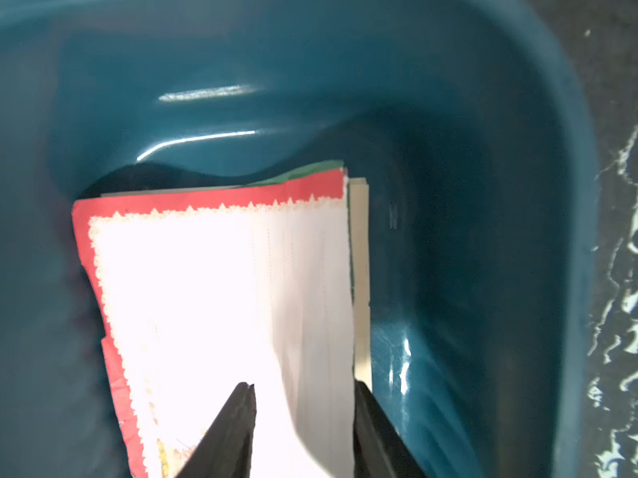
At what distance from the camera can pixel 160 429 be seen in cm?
11.0

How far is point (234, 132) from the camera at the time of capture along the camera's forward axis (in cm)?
10.5

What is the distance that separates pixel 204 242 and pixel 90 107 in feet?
0.165

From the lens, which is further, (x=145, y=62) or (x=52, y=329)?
(x=52, y=329)

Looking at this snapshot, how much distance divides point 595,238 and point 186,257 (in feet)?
0.580

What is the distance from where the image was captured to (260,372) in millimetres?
104

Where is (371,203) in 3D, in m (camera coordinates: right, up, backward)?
(0.022, 0.014, -0.117)

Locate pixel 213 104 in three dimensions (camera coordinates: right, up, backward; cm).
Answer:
(-3.8, 4.5, -9.5)

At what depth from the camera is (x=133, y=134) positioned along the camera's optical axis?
9.7 centimetres

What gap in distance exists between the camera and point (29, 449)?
0.085 meters

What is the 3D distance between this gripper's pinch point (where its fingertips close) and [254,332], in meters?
0.028

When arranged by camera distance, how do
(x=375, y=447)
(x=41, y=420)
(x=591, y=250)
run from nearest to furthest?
(x=375, y=447), (x=41, y=420), (x=591, y=250)

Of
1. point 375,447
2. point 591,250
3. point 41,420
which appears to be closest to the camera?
point 375,447

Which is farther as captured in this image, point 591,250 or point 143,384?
point 591,250

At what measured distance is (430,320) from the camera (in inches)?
4.53

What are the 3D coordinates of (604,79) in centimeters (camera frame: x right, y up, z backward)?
(11.8, 6.2, -12.1)

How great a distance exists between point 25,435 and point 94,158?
9.4 centimetres

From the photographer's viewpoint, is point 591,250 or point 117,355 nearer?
point 117,355

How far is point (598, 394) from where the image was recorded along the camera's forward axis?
13.9 centimetres

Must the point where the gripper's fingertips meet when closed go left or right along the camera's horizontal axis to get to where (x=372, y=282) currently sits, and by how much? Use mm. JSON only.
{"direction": "right", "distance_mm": 30}

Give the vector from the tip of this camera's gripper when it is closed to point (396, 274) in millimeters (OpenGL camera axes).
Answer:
(40, 37, -28)

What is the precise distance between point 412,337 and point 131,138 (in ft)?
0.460

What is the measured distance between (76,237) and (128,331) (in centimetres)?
3.9

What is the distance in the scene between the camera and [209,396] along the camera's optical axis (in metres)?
0.107

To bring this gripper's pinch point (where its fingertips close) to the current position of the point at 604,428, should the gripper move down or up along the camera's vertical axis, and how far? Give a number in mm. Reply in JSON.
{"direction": "down", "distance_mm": 36}

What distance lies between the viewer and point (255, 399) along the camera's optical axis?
0.080 metres

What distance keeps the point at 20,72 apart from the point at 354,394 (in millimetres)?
123
